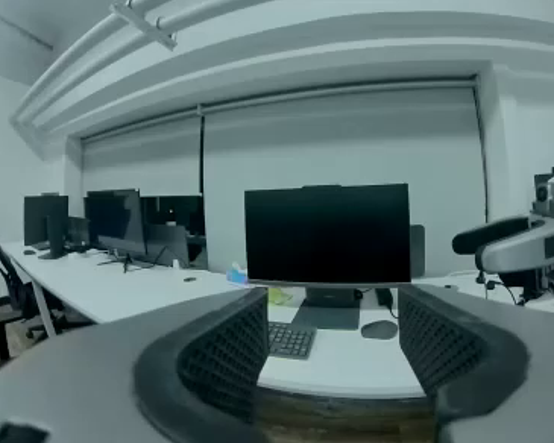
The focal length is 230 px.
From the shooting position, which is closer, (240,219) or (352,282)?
(352,282)

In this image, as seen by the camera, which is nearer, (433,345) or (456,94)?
(433,345)

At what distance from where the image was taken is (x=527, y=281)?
0.151m

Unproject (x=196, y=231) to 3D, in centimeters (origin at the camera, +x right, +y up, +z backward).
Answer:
(-56.1, -7.6, -164.2)

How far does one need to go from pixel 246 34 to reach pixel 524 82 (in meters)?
1.534

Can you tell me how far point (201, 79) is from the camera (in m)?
1.265

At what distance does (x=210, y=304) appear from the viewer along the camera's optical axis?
89 millimetres

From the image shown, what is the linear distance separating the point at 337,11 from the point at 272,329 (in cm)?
139.3

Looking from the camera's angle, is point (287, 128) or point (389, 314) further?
point (287, 128)

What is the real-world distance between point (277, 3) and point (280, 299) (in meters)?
1.480

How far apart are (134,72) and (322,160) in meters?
1.466

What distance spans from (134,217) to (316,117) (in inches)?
46.65

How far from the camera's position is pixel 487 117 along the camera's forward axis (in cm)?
79.2

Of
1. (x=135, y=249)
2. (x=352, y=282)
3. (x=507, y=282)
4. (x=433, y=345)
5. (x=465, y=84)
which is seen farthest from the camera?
(x=135, y=249)

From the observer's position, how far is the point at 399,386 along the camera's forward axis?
41.3cm

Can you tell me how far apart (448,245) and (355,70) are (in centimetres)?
109.2

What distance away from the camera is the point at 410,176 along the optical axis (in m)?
1.064

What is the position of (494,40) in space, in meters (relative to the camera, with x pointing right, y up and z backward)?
(1.107, 0.939, -0.608)

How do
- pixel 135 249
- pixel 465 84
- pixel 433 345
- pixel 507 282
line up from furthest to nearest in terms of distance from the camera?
pixel 135 249
pixel 465 84
pixel 507 282
pixel 433 345

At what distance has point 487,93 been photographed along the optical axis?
0.743m

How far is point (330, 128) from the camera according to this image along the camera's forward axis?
1196mm

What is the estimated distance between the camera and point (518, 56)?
55.9 centimetres

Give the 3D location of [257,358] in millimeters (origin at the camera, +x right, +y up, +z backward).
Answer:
(-11, -62, -101)
